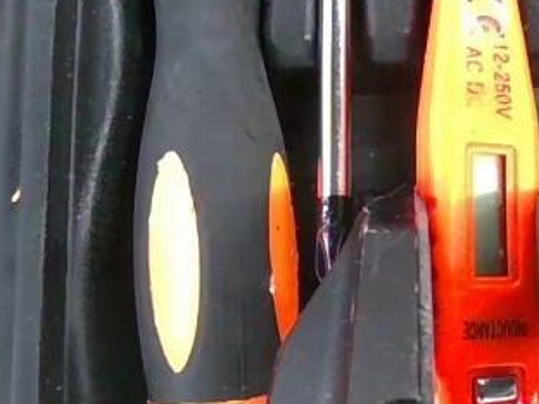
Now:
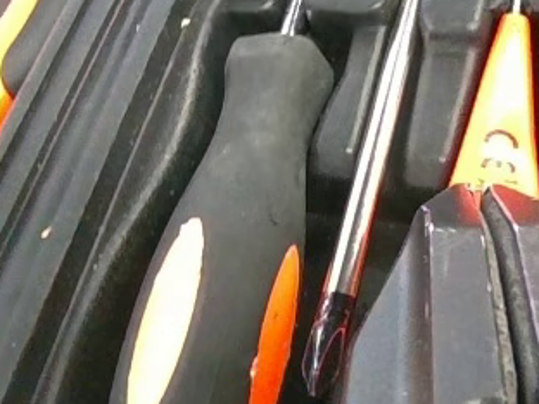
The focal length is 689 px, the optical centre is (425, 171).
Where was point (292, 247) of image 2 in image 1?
[276, 156]
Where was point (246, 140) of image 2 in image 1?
[196, 51]
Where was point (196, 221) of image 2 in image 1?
[172, 156]
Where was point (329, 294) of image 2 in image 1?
[326, 198]
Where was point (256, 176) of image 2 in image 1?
[219, 91]
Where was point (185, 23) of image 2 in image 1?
out of view
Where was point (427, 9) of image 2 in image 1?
out of view
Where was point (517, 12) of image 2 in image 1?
out of view
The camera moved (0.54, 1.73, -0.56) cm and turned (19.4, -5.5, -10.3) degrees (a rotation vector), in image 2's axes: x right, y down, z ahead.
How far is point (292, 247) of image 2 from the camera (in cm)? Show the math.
Match in image 1: (276, 156)
Lens distortion: small
Corrected for the turn = (276, 156) rotated by (-19.4, 5.5, 10.3) degrees = (323, 372)
Disparity in y = 372 − 247 = 125 px
Pixels from centre = 372 − 171 = 201 px
Depth = (focal length × move down − pixels from centre × move ahead) ÷ disparity = (689 × 1.73 − 201 × (-0.56)) ÷ 125 = (1191.97 − (-112.56)) ÷ 125 = 1304.53 ÷ 125 = 10.4 cm
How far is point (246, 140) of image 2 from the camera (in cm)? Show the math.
Match in image 1: (196, 51)
Lens distortion: small
Corrected for the turn = (196, 51) rotated by (-19.4, 5.5, 10.3) degrees = (273, 253)
Disparity in y = 253 − 140 = 113 px
Pixels from centre = 253 − 171 = 82 px
Depth = (focal length × move down − pixels from centre × move ahead) ÷ disparity = (689 × 1.73 − 82 × (-0.56)) ÷ 113 = (1191.97 − (-45.92)) ÷ 113 = 1237.89 ÷ 113 = 11.0 cm
